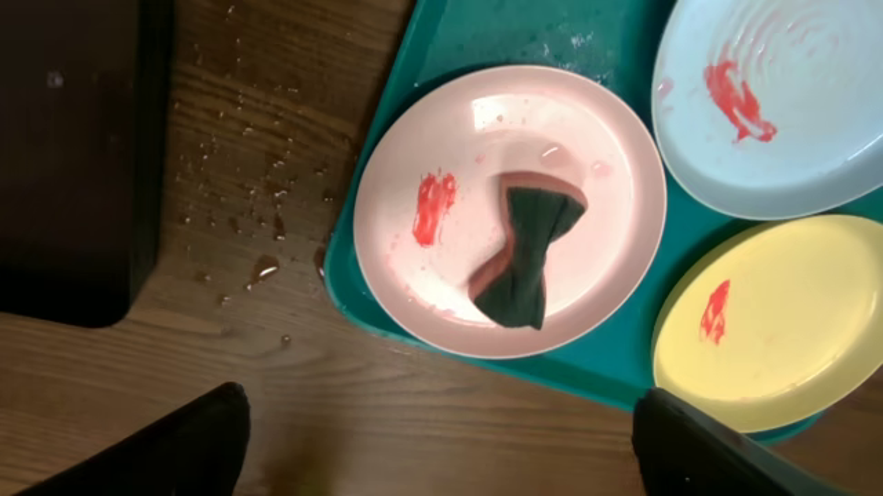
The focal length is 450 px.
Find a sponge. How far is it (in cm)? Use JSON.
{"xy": [544, 204], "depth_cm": 25.0}
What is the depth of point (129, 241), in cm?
23.9
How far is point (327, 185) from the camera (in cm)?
27.2
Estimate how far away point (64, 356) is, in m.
0.309
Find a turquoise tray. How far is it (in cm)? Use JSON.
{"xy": [589, 36], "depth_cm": 24.4}
